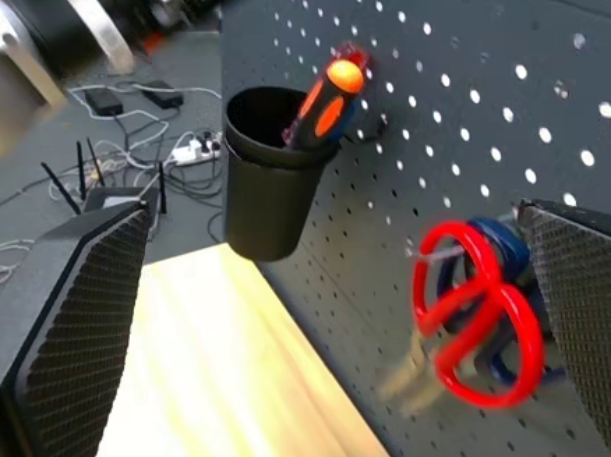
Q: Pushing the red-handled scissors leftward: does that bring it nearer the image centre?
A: yes
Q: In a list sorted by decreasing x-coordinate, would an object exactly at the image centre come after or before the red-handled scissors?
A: after
